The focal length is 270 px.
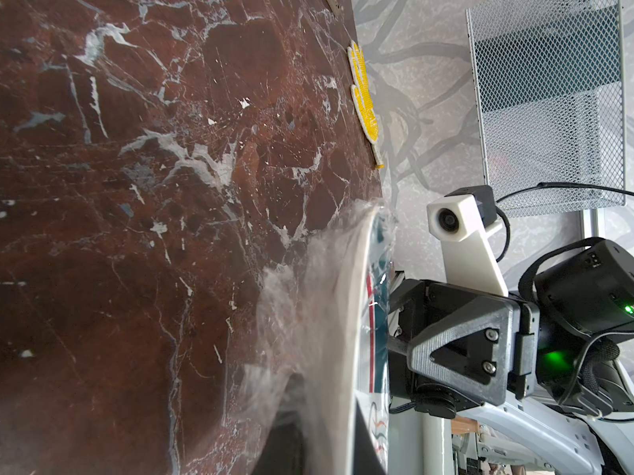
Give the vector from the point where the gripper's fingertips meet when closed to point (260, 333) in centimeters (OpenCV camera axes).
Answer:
(-5.3, 3.2, 14.9)

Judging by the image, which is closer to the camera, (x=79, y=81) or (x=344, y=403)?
(x=344, y=403)

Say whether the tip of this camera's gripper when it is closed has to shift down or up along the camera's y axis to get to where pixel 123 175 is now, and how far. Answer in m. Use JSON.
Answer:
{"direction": "up", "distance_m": 0.085}

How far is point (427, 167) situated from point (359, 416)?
2.099ft

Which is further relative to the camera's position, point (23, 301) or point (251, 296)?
point (251, 296)

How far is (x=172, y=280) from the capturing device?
0.180m

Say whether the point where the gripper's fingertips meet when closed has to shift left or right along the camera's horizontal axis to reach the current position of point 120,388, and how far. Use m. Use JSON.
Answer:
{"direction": "left", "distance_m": 0.110}

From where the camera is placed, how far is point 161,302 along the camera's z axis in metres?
0.173

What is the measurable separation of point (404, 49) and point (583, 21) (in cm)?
29.9

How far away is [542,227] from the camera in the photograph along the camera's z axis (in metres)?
0.543

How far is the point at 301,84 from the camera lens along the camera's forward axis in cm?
34.9

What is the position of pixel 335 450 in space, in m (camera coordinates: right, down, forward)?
(0.004, 0.046, 0.062)

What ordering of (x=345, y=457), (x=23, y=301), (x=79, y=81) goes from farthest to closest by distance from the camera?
1. (x=79, y=81)
2. (x=23, y=301)
3. (x=345, y=457)

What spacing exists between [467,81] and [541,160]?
8.24 inches

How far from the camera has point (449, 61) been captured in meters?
0.560

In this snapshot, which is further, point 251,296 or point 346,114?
point 346,114

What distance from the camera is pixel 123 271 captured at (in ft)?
0.512

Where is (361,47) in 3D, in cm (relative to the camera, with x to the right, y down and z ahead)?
(10.8, -42.6, 63.3)

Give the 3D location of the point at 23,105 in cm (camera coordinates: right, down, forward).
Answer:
(-13.9, -5.9, 12.7)

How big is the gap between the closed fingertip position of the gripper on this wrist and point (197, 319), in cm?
13.1

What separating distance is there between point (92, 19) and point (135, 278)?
5.61 inches

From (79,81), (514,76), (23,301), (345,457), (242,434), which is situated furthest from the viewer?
(514,76)

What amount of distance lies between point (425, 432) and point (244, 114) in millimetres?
792

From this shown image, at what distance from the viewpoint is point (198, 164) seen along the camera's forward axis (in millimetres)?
206

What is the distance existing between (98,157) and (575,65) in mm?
642

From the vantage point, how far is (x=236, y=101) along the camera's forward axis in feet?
0.809

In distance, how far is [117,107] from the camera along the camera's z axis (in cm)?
16.1
